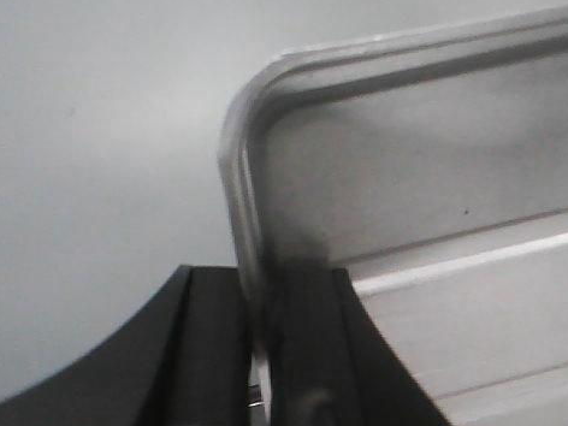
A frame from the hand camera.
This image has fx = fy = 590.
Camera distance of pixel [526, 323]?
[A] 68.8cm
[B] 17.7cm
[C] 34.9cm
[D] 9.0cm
B
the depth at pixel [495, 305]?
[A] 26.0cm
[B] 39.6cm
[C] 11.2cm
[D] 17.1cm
D
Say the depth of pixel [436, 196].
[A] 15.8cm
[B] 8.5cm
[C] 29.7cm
A
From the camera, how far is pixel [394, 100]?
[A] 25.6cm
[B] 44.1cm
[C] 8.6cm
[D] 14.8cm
D
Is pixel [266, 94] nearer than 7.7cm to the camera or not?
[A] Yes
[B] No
B
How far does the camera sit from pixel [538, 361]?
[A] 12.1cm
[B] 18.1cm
B
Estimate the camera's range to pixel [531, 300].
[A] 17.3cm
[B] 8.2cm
A
